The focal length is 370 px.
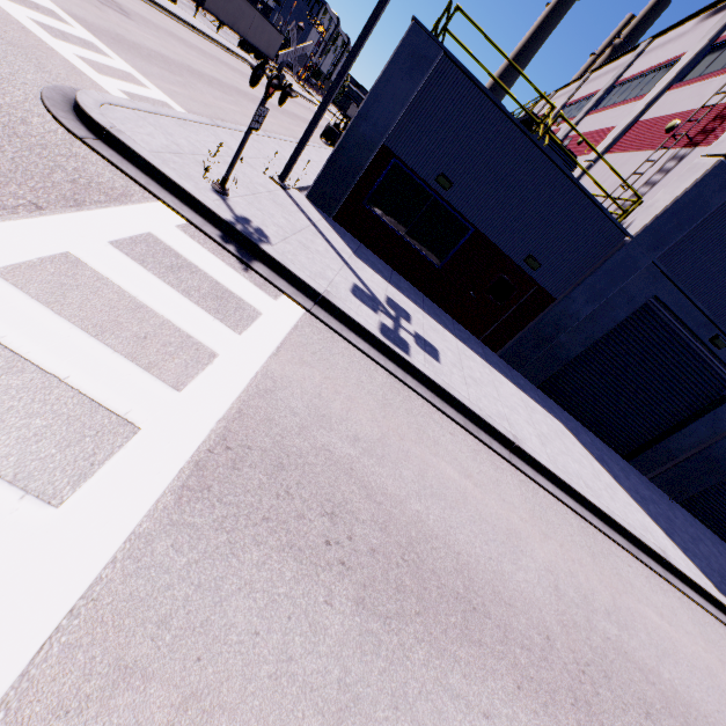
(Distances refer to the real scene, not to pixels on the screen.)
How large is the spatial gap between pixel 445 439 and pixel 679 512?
42.5ft

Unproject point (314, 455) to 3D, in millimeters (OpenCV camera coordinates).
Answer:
(-552, 1043, 4157)

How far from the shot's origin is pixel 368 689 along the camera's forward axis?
2.79m

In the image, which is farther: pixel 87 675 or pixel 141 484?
pixel 141 484

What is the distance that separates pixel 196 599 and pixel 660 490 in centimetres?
1743

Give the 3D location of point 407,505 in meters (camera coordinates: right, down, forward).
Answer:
(0.54, 1.76, 4.57)

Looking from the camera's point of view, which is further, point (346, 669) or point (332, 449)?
point (332, 449)

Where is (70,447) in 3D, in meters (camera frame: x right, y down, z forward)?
(-2.11, 0.61, 2.66)

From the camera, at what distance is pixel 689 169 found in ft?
33.2

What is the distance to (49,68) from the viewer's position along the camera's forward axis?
22.2 feet

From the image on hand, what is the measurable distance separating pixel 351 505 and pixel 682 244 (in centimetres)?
1225

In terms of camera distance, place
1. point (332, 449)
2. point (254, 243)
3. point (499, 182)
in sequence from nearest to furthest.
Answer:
1. point (332, 449)
2. point (254, 243)
3. point (499, 182)

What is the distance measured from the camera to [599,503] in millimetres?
8382

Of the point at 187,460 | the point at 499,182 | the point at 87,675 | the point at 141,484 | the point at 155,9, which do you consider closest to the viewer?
the point at 87,675

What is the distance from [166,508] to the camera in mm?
2781

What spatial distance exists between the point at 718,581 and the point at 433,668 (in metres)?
12.0

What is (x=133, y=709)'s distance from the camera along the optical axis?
197 centimetres

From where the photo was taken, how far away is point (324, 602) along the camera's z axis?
120 inches

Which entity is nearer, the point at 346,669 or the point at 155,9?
the point at 346,669

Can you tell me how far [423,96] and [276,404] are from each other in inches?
375

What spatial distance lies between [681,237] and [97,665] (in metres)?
14.3

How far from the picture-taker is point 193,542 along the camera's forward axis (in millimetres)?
2740

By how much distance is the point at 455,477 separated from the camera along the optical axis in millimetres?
5772
